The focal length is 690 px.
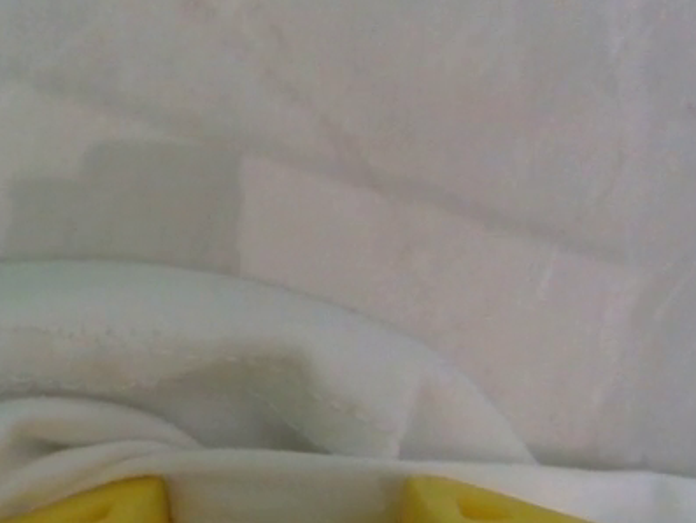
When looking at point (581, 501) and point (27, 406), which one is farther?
point (581, 501)

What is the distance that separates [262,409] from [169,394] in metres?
0.013

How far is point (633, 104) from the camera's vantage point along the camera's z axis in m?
0.110

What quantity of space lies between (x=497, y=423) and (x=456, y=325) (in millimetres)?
16

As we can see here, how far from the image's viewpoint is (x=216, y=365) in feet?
0.292

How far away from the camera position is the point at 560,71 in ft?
0.347

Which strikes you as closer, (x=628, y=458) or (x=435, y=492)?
(x=435, y=492)

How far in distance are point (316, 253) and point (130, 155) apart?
0.028 m

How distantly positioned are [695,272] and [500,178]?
1.48 inches

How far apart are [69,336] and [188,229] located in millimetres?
21

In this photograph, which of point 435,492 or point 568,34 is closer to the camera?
point 435,492

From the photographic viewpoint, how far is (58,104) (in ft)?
0.278

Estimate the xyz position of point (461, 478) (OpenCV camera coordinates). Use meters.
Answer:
(0.016, 0.031, 0.100)

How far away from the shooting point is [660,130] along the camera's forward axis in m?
0.112

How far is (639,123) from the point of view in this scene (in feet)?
0.363

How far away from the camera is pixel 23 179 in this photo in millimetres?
84

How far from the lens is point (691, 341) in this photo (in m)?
0.116

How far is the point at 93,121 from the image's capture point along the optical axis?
0.283 feet

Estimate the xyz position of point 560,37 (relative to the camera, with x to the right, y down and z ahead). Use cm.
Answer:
(3.1, -3.3, 10.6)

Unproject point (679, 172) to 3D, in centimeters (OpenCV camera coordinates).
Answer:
(5.2, -1.4, 11.3)

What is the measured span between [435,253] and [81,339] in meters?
0.051
